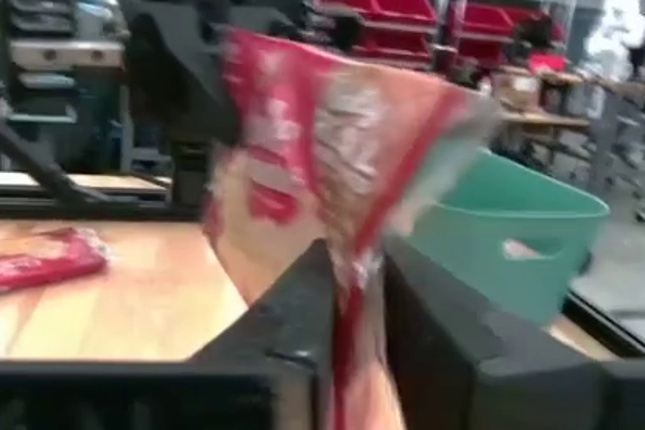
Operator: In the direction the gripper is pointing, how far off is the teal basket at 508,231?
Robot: Approximately 10.5 inches.
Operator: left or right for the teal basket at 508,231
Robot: Right.
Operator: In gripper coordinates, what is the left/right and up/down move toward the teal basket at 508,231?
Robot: Right by 6.0 inches, down by 5.2 inches.
